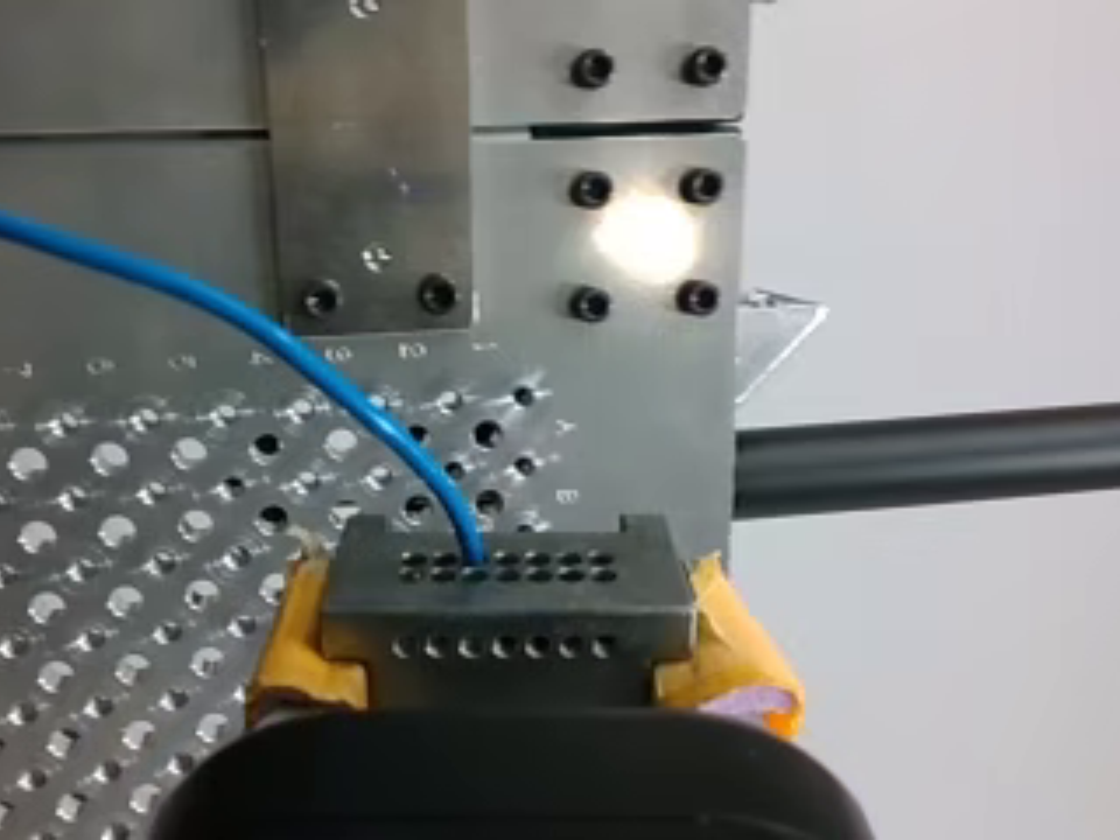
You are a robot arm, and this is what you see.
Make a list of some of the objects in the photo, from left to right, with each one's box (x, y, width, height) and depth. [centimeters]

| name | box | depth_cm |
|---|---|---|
| metal rectangular plate | [259, 0, 213, 336] | 26.1 |
| black screw | [301, 280, 42, 38] | 27.1 |
| black screw | [416, 273, 42, 42] | 27.4 |
| black screw | [570, 49, 46, 42] | 26.9 |
| black screw | [570, 287, 42, 35] | 28.3 |
| black screw | [570, 172, 42, 38] | 27.8 |
| black screw | [676, 280, 45, 38] | 28.9 |
| black screw | [679, 168, 45, 38] | 28.1 |
| black screw | [682, 46, 46, 42] | 27.4 |
| clear plastic piece | [735, 290, 95, 116] | 31.1 |

